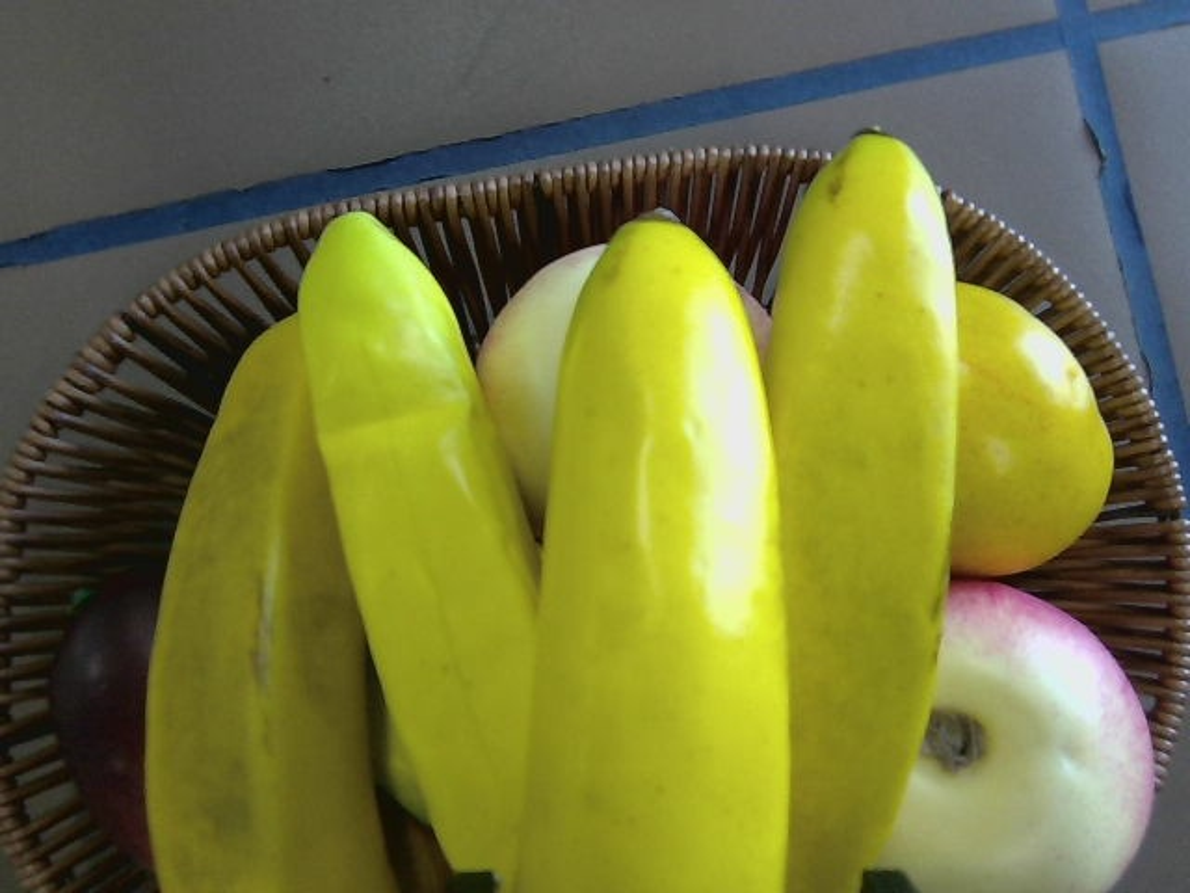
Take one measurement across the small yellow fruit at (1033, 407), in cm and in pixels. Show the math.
Physical size ≈ 5.9 cm
Opposite edges: (1030, 567), (1036, 318)
Size in pixels = sqrt((1036 - 1030)^2 + (567 - 318)^2) = 249 px
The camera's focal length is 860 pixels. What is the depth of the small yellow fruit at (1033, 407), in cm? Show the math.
Distance = focal length * physical size / size in pixels = 860 * 5.9 / 249 = 20.4 cm
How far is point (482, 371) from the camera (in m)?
0.196
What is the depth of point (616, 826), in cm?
12.9
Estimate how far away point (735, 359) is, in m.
0.153
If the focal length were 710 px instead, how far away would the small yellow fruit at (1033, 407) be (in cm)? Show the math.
Distance = focal length * physical size / size in pixels = 710 * 5.9 / 249 = 16.8 cm
